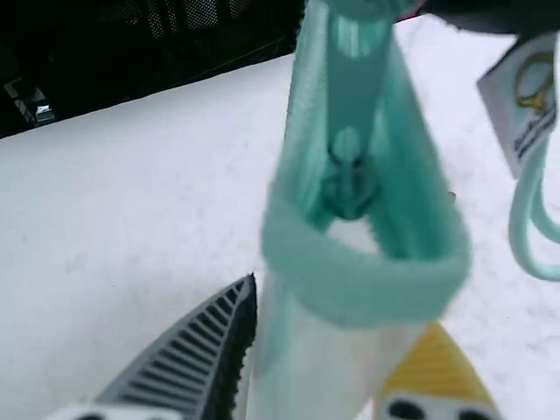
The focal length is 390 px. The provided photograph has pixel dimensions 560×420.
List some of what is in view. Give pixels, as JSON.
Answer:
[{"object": "slider", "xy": [350, 171]}, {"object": "white tag", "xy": [516, 97]}, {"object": "teal cord", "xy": [528, 216]}]

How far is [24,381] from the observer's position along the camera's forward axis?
0.27 metres

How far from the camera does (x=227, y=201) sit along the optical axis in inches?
13.93

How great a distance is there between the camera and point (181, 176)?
0.38 meters

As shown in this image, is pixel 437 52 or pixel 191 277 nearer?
pixel 191 277

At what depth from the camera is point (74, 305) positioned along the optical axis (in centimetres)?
30.1

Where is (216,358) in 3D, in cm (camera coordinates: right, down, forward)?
(-1.6, 3.5, 9.6)

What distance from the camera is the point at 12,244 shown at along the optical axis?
0.35 meters

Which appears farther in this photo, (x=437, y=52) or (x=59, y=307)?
(x=437, y=52)

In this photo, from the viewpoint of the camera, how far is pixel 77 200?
37.7 centimetres

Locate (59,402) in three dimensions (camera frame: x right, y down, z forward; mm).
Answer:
(-142, 122, 254)

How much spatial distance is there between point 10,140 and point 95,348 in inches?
12.06

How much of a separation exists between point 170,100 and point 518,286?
401mm

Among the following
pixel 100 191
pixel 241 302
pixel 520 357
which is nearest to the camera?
pixel 241 302

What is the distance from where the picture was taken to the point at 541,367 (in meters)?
0.25

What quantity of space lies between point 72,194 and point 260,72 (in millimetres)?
257

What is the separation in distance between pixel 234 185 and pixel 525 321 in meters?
0.25

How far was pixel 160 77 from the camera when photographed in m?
0.68
